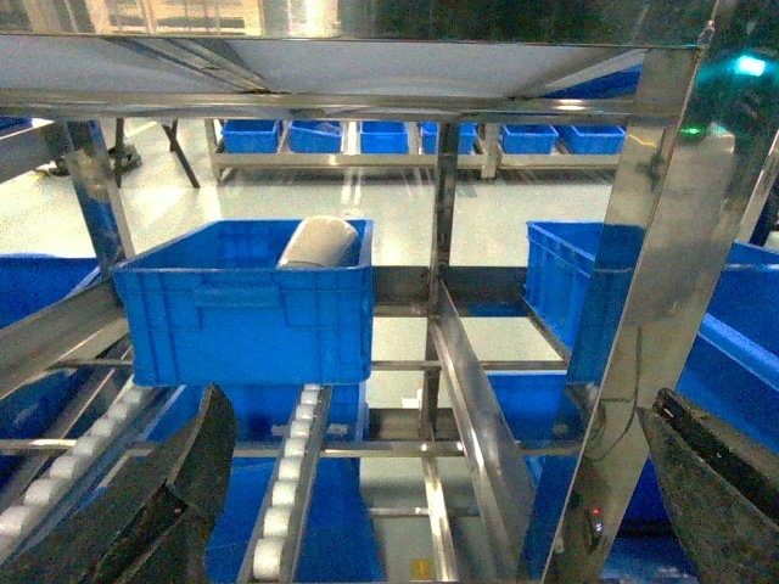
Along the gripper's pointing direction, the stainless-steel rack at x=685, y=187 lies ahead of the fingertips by 10.5 centimetres.
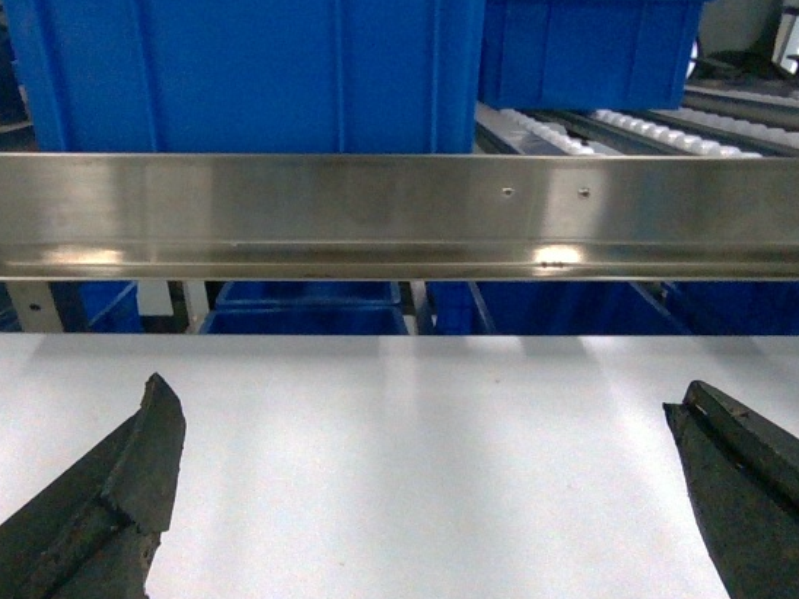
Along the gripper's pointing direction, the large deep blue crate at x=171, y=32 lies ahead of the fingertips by 35.0 centimetres.
